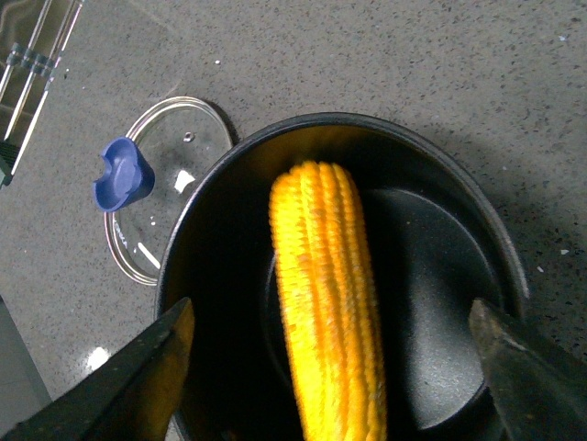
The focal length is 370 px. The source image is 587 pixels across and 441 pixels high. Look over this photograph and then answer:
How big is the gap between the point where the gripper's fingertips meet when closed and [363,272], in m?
0.086

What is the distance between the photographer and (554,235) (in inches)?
6.87

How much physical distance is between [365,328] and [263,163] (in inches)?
3.78

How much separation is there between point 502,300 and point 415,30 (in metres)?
0.170

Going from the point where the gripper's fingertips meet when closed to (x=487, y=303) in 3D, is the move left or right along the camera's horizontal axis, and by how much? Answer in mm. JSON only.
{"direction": "right", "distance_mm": 43}

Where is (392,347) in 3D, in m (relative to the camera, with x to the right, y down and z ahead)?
(0.055, 0.068, 0.203)

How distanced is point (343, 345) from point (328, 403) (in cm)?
2.7

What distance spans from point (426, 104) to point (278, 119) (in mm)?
109

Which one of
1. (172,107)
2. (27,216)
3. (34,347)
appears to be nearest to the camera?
(172,107)

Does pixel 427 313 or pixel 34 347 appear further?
pixel 34 347

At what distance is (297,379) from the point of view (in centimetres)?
17.8

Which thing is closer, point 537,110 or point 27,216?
point 537,110

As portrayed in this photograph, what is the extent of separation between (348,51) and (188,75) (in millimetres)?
168

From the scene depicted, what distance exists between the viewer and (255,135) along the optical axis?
171 millimetres

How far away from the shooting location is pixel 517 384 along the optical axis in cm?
8.1

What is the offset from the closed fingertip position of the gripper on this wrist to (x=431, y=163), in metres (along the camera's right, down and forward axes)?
(0.043, -0.045, 0.033)

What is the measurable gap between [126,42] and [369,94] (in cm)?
32.9

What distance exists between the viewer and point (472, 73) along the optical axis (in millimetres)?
207

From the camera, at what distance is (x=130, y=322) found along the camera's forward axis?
13.16 inches

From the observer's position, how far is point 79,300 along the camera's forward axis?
0.388m

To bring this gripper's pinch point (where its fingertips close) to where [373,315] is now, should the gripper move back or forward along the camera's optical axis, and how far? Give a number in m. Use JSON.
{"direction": "forward", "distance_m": 0.080}

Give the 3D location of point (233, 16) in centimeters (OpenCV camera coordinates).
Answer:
(-5.4, -18.6, 32.4)

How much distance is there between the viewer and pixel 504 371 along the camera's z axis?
85 mm

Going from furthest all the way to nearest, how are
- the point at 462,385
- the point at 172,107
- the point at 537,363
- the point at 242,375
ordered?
the point at 172,107 → the point at 242,375 → the point at 462,385 → the point at 537,363

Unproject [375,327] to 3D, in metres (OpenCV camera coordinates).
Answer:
(0.040, 0.050, 0.180)

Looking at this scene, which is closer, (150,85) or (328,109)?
(328,109)

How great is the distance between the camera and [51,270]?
0.431 metres
